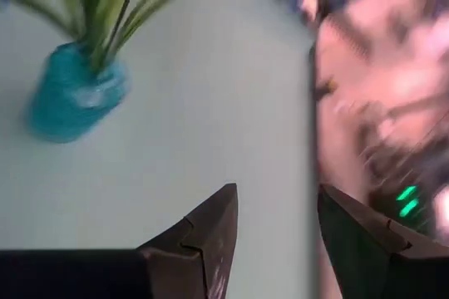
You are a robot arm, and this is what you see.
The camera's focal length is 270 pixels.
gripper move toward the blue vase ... left 13.9cm, then up 2.5cm, then forward 10.1cm
